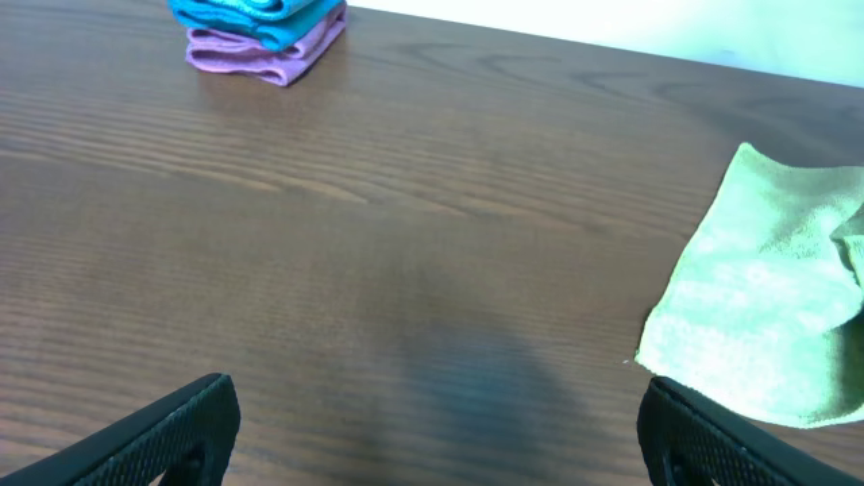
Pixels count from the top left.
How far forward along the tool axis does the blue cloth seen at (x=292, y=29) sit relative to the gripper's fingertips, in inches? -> 14
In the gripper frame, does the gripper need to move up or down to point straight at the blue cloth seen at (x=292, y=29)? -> up
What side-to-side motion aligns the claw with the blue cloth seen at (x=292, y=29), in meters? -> 0.13 to the left
